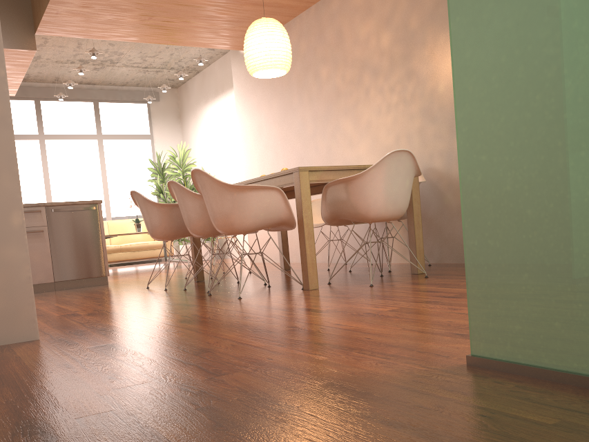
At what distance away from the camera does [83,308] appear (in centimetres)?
414

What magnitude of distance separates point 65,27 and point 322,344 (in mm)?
5910

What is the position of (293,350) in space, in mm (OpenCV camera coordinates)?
(-5, 441, 2045)

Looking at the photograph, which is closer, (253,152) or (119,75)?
(253,152)

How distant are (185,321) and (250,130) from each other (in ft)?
18.2

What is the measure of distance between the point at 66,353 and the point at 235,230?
1.77 metres

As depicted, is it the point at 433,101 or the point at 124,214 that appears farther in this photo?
the point at 124,214

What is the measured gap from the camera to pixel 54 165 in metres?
11.1

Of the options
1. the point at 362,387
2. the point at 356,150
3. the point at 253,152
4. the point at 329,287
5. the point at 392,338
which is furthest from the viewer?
the point at 253,152

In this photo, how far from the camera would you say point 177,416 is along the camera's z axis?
54.4 inches

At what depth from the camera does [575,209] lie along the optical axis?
1349 millimetres

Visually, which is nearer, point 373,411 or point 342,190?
point 373,411

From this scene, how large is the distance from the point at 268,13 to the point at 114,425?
6222mm

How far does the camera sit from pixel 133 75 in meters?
11.2

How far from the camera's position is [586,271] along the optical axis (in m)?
1.33

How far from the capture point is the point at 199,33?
740cm

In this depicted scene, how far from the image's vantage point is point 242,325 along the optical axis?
2.71m

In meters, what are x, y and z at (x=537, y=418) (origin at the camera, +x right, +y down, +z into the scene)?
(0.47, 0.39, 1.16)

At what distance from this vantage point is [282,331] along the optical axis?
2448 millimetres

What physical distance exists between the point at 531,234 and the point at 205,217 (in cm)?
336

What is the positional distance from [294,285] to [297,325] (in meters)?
1.88

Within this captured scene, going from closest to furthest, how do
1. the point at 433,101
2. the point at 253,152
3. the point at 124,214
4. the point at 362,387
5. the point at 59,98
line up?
the point at 362,387 < the point at 433,101 < the point at 253,152 < the point at 59,98 < the point at 124,214

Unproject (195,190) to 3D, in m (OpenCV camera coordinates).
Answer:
(-1.81, -0.54, 11.20)
